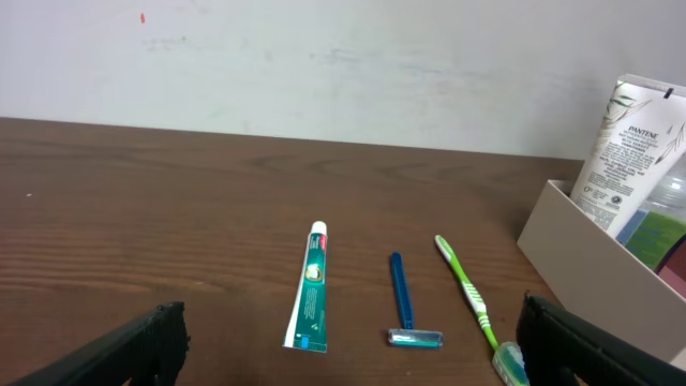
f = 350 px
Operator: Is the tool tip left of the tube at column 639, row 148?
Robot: yep
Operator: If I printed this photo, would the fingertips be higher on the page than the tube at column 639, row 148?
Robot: nope
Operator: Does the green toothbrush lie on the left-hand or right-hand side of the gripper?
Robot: right
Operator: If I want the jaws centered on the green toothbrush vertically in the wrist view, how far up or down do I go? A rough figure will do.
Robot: down: 16 cm
